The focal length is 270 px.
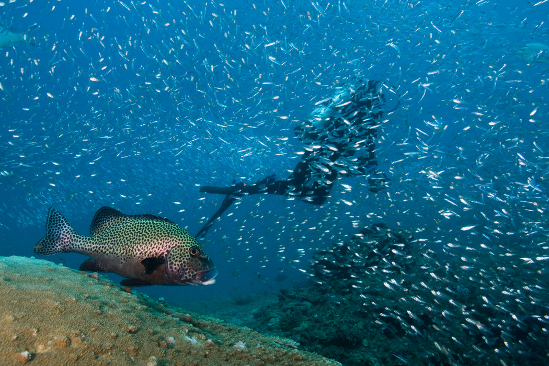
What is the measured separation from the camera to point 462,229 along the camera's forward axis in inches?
285

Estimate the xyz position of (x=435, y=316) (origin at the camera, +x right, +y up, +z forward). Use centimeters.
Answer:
(447, -372, 738)

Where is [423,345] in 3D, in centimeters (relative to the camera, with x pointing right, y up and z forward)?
(354, -386, 629)

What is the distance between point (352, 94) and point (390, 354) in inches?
357

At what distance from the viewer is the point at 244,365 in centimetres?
245

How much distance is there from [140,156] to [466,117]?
1783 inches

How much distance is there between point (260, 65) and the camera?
22438 millimetres

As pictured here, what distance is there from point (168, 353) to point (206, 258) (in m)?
0.82

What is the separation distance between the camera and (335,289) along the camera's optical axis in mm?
9852

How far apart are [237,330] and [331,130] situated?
29.7ft

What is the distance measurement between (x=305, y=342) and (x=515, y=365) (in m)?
4.95

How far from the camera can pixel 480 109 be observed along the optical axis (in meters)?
12.9

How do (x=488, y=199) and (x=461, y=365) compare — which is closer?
(x=461, y=365)

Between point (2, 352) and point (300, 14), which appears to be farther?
point (300, 14)

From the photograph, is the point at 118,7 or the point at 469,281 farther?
the point at 118,7

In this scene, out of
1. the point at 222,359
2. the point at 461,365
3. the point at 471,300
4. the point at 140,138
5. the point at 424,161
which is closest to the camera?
the point at 222,359

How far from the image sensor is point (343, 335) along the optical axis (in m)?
5.81

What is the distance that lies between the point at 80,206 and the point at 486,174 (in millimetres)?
70577

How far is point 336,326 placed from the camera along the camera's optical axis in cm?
609

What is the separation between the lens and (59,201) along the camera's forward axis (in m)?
42.2

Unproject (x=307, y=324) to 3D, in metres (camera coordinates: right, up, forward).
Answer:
(0.84, -3.61, 6.75)

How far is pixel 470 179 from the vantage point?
20234mm

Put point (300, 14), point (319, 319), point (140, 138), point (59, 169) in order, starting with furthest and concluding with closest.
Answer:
1. point (59, 169)
2. point (140, 138)
3. point (300, 14)
4. point (319, 319)
